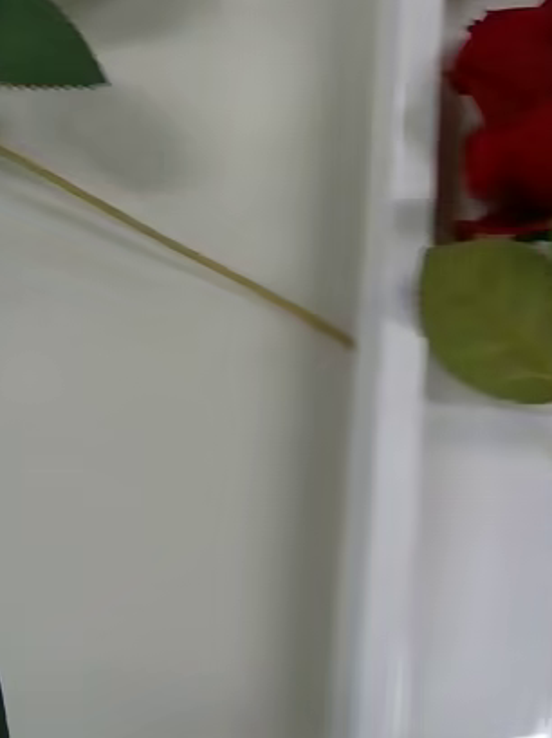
### Please report the distance between the lens and the spot at <478, 632>. [millimeters]
233 mm

### If I'm looking through this camera, how far away is the spot at <442, 511> (millimeters)?
232 mm

### What depth does the camera see the spot at <127, 695> at (millimeters)?
243 mm

### Work out how far the spot at <177, 27> is from the camera's viewpoint. [millimeters]
234 mm

